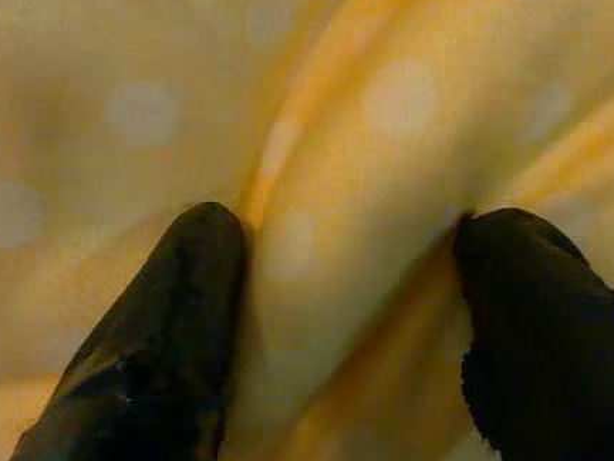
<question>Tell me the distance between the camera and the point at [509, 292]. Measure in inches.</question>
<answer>3.2 inches</answer>
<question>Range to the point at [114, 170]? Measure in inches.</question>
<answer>3.6 inches</answer>
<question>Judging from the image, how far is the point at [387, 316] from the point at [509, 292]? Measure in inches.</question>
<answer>0.8 inches</answer>
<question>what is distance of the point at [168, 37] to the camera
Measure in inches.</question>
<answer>3.3 inches</answer>
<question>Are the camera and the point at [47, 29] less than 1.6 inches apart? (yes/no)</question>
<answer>No</answer>
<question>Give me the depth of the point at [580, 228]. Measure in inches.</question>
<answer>3.9 inches</answer>
